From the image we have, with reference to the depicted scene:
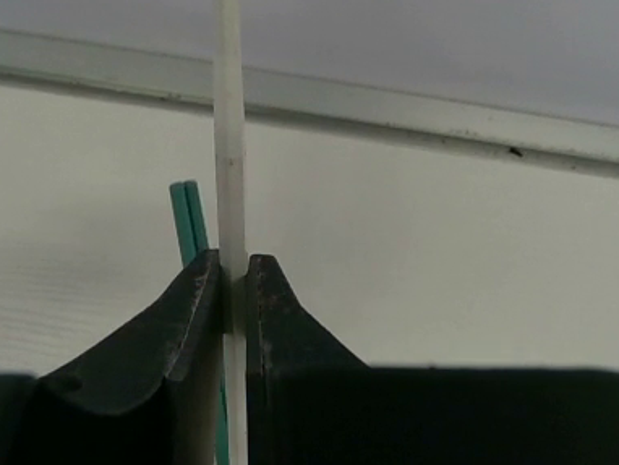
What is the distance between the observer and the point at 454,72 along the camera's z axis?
315mm

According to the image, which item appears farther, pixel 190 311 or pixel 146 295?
pixel 146 295

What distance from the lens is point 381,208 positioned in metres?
0.32

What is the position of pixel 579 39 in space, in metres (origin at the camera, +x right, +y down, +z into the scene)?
(0.118, -0.085, 0.281)

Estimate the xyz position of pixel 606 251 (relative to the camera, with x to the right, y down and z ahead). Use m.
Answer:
(0.147, 0.009, 0.325)

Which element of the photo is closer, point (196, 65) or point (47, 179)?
point (47, 179)

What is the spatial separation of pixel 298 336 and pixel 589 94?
283 millimetres

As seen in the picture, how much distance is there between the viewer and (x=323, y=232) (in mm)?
308

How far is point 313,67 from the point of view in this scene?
324 millimetres

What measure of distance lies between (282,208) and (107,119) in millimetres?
99

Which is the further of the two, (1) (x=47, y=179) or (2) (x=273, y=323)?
(1) (x=47, y=179)

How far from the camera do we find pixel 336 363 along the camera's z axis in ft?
0.28

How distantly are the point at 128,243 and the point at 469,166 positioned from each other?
0.569 feet

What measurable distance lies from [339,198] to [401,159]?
39 mm

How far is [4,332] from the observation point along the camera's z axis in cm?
27.6

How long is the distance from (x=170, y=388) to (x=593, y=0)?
9.81 inches

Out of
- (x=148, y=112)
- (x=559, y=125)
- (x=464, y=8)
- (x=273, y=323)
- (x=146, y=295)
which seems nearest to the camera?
(x=273, y=323)

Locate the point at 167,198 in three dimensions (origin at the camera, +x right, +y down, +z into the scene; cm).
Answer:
(-6.9, -1.6, 30.2)

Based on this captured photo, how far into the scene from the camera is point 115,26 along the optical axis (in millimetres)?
305

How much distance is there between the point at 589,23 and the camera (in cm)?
27.0

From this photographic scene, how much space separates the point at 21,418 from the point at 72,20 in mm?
307

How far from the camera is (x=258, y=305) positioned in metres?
0.11

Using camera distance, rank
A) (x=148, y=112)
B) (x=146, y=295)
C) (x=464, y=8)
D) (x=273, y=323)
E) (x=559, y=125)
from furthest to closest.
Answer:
(x=559, y=125) → (x=148, y=112) → (x=146, y=295) → (x=464, y=8) → (x=273, y=323)
